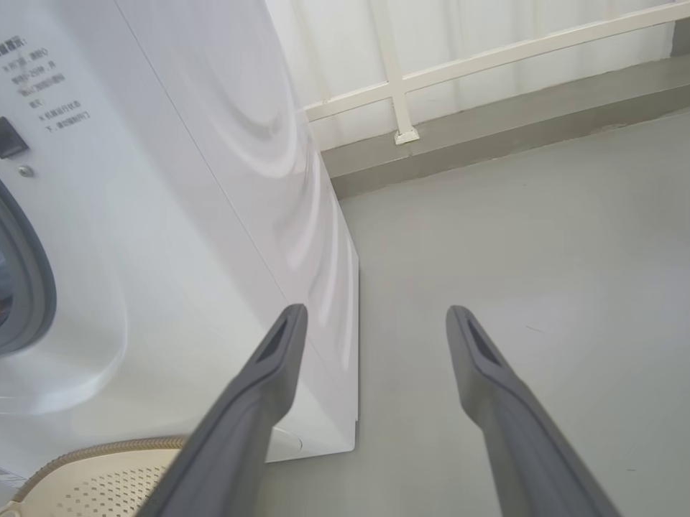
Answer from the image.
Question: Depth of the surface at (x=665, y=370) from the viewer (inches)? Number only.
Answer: 16.3

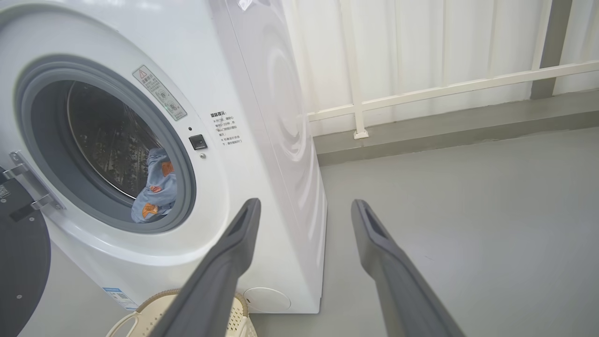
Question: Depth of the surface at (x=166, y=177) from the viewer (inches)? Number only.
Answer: 18.4

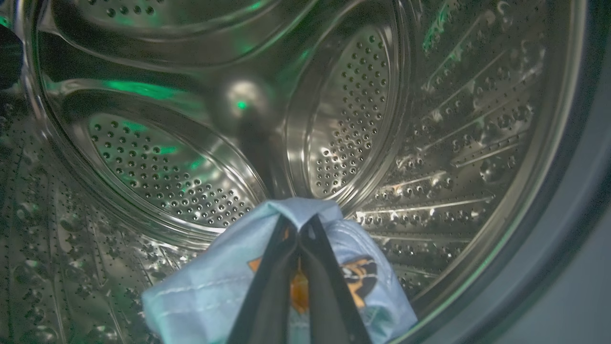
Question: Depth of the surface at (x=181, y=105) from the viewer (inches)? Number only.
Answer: 12.3

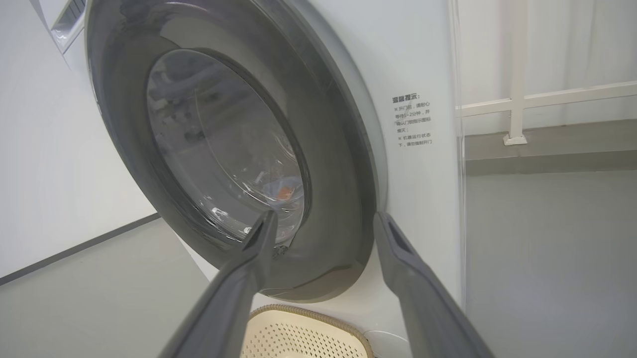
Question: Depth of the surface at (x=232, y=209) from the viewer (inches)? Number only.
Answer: 18.5

